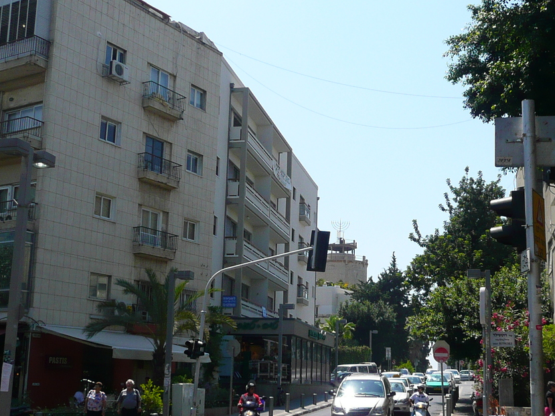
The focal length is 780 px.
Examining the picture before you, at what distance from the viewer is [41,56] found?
103ft

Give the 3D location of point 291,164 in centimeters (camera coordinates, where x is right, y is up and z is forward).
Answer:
(110, 325, 5896)

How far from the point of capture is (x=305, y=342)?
50554 mm

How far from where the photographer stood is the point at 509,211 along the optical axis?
7269mm

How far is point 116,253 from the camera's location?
3336 cm

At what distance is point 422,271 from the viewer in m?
42.6

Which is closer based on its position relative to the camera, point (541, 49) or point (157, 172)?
point (541, 49)

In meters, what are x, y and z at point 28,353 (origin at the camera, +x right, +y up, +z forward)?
(-9.02, -5.32, 29.14)

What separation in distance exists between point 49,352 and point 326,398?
68.0 ft

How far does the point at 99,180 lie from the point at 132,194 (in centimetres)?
196

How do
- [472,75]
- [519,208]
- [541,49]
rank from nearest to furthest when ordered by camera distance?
[519,208]
[541,49]
[472,75]

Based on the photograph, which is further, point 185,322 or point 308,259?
point 185,322

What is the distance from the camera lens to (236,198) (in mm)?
42268

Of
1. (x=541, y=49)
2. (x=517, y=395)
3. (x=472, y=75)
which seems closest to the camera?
(x=541, y=49)

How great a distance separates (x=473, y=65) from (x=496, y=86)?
81.5 inches

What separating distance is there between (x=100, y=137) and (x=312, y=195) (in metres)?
35.6

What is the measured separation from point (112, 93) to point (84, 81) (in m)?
1.48

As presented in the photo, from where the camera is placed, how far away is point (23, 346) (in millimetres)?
29482

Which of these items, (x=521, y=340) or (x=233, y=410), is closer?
(x=521, y=340)

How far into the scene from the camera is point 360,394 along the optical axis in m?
25.6

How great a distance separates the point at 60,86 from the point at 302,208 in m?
32.8

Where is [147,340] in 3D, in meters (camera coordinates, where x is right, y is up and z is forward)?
(-5.28, -5.42, 32.33)

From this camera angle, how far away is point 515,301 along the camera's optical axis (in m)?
33.5
